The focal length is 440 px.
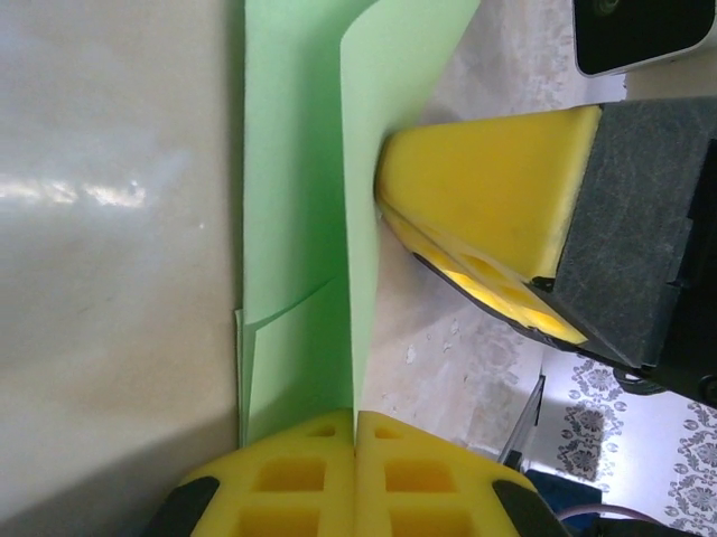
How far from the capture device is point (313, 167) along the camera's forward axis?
7.8cm

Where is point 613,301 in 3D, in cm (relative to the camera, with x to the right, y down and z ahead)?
(5.2, 0.6, 8.7)

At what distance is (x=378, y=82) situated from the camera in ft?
0.284

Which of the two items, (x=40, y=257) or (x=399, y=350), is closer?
(x=40, y=257)

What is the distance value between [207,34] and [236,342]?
46mm

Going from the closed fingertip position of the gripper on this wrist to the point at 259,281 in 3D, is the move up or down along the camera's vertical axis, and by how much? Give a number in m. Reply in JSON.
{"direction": "up", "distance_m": 0.033}

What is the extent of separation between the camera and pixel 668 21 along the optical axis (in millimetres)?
121

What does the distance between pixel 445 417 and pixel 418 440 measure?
0.127 meters

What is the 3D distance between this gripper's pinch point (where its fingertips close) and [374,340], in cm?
3.0

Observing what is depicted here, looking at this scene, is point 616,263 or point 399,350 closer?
point 616,263

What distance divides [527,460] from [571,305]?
23.42 inches

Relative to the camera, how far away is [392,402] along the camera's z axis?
13.7 centimetres

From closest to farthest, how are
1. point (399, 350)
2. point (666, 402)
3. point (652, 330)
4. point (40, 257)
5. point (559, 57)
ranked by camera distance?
1. point (40, 257)
2. point (652, 330)
3. point (399, 350)
4. point (559, 57)
5. point (666, 402)

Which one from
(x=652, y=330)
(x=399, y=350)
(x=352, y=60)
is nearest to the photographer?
(x=352, y=60)

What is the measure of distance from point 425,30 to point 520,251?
0.054 metres

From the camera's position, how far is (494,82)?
0.178 m

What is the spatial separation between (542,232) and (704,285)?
0.178 feet

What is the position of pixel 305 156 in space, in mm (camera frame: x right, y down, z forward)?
(-8, -20, 76)

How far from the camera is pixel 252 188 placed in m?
0.068

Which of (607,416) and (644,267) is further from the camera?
(607,416)

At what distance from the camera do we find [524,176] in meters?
0.081

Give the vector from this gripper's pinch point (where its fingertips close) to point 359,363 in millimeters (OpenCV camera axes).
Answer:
(1, -13, 8)

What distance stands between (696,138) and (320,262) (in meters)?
0.077

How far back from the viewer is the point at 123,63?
0.049 m

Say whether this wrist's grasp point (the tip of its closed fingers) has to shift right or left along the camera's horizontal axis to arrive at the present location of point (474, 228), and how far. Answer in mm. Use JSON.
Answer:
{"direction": "right", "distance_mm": 23}

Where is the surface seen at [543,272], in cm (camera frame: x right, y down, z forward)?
(3.6, 0.0, 8.1)

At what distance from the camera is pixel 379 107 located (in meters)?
0.089
